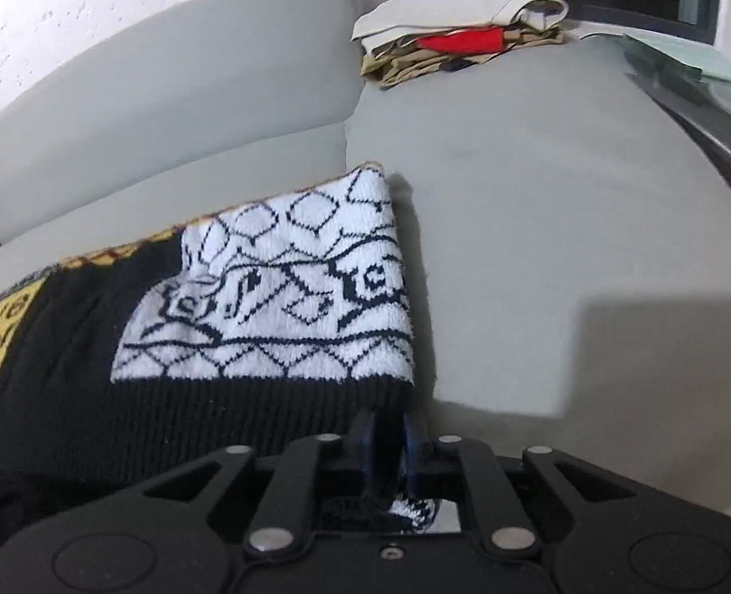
farther one between the surface at (x=108, y=366) and the surface at (x=331, y=169)	surface at (x=331, y=169)
greater camera distance (the surface at (x=436, y=265), the surface at (x=530, y=78))	surface at (x=530, y=78)
the surface at (x=125, y=37) observed depth (inches)	19.0
the surface at (x=463, y=277) depth estimate (inches)	9.6
